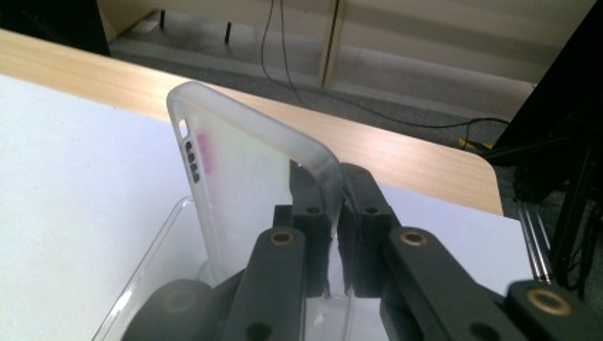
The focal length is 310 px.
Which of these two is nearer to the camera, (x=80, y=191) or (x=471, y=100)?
(x=80, y=191)

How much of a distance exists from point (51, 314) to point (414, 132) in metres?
1.45

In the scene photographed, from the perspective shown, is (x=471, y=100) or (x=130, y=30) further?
(x=130, y=30)

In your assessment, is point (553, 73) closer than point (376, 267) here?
No

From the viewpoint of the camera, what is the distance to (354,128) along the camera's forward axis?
36.6 centimetres

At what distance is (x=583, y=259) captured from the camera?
3.213ft

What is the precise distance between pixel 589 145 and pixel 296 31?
1.13 metres

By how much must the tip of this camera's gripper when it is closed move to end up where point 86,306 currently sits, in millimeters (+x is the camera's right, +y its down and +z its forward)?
(-144, 79, 80)

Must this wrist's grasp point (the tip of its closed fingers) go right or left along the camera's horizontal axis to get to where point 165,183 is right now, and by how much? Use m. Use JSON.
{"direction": "left", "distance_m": 0.122}

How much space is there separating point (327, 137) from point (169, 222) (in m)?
0.19

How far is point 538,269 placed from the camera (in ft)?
3.44

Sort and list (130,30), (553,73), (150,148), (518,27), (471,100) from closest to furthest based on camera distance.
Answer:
(150,148)
(553,73)
(518,27)
(471,100)
(130,30)

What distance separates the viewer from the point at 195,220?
0.782ft

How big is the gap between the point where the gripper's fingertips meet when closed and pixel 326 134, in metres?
0.24

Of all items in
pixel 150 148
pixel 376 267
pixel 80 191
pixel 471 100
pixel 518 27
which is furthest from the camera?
pixel 471 100

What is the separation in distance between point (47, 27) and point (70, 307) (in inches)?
57.56

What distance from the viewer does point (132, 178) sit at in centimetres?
25.9

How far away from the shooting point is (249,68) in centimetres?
164.5

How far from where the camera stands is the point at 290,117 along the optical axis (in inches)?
14.38

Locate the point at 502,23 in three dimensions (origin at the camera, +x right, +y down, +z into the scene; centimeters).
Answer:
(76.2, -55.4, 115.8)

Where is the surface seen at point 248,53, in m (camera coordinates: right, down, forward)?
(-0.298, -0.660, 1.743)

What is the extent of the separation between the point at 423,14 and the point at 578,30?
530 millimetres

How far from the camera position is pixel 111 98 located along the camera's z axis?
1.166 feet

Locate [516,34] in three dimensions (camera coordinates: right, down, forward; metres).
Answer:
(0.828, -0.519, 1.175)

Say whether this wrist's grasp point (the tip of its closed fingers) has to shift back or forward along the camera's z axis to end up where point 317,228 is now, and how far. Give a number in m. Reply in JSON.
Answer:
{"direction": "back", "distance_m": 0.042}

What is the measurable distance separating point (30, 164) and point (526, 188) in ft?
4.77

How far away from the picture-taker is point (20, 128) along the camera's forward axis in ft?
0.93
